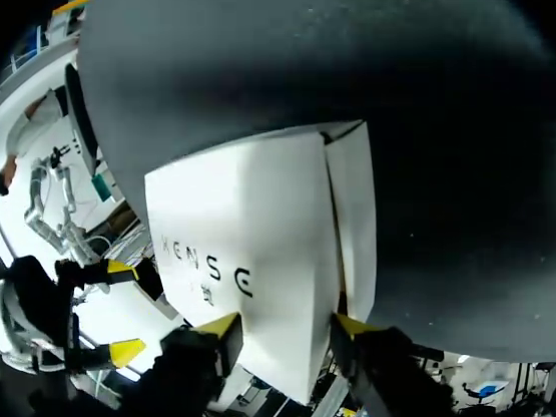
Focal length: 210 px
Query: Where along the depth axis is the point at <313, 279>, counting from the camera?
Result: 7.8 centimeters
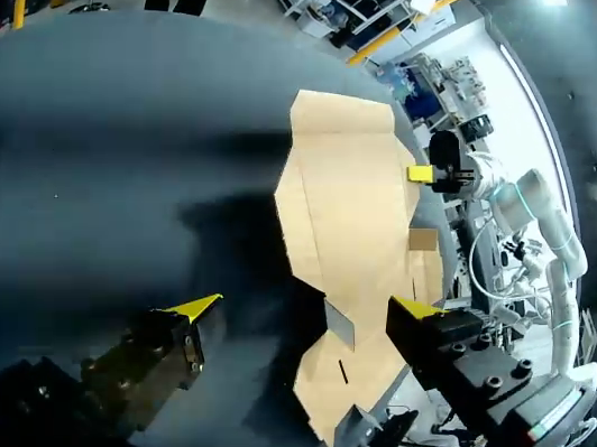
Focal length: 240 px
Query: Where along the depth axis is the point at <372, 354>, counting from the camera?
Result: 26.7 centimeters
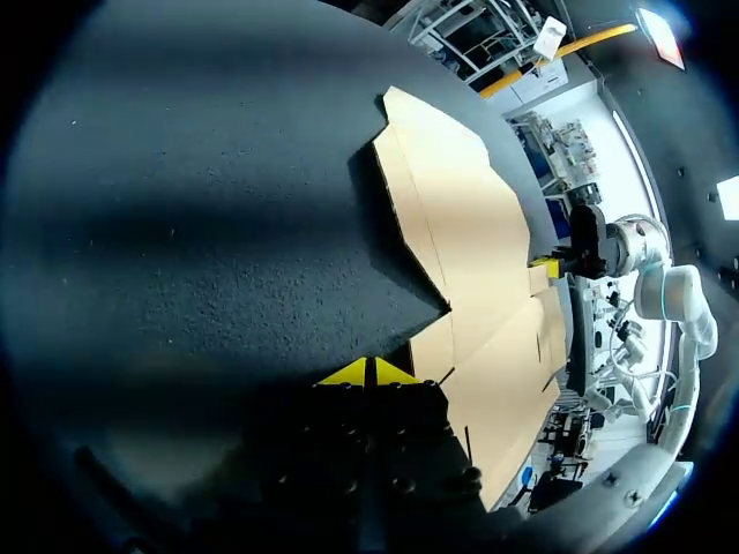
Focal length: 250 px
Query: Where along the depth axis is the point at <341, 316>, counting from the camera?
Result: 9.9 centimeters
